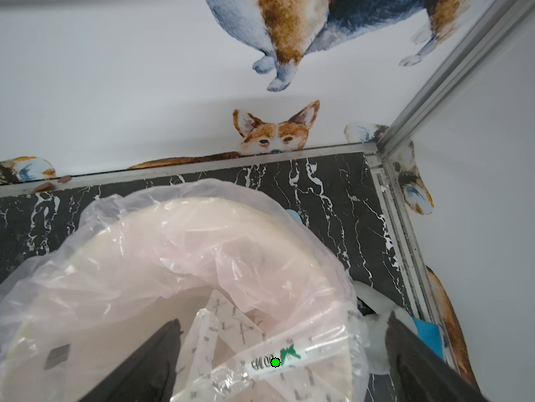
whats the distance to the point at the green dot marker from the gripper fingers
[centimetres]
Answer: Around 7 centimeters
